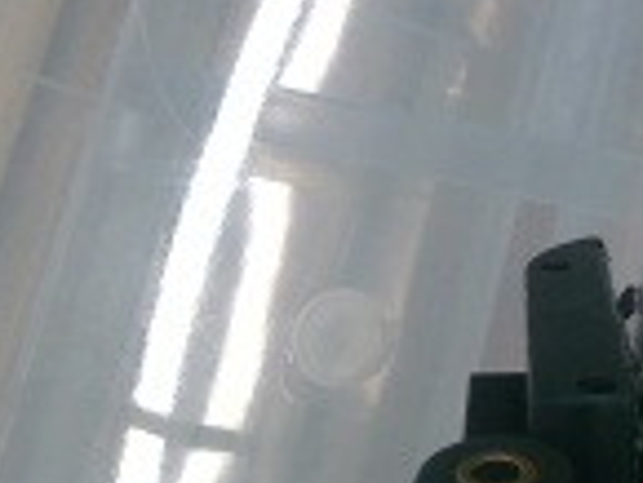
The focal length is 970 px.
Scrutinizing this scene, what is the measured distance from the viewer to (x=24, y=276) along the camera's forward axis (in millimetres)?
330

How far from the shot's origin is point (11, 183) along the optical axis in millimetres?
339

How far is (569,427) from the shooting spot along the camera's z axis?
8.2cm

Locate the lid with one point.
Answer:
(290, 139)

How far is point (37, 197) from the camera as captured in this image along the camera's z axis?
1.103 feet
